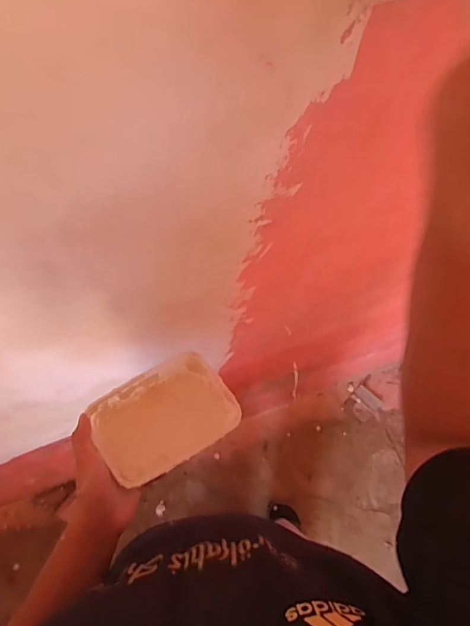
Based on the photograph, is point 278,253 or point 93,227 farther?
point 278,253

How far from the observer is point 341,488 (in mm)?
1483

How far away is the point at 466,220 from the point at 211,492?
134.3 centimetres

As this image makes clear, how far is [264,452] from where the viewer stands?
1.532 metres

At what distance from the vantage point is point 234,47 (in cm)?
32.4

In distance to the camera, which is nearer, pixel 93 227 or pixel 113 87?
pixel 113 87

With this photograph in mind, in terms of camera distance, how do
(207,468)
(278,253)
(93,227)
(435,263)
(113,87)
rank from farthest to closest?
(207,468)
(278,253)
(93,227)
(435,263)
(113,87)

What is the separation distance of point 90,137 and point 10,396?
1.743ft

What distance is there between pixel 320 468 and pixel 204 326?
99.7cm

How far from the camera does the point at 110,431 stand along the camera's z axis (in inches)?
21.21

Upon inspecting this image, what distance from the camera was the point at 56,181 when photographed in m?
0.347

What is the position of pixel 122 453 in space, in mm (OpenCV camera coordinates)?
(-142, 176, 530)

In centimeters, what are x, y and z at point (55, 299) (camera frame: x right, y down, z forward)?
(-21.9, -1.6, 51.0)

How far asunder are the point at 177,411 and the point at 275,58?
0.407 m

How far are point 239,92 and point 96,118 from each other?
0.390ft

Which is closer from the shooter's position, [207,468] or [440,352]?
[440,352]

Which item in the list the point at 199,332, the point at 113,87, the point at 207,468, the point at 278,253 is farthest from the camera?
the point at 207,468

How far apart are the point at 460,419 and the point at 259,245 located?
32.0 centimetres

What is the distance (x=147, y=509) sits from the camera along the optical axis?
139.1 centimetres

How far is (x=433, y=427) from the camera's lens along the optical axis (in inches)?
15.26

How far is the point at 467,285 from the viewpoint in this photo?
0.354 m

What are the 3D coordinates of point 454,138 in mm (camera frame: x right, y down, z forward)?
(142, -113, 293)

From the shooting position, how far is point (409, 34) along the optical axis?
371mm
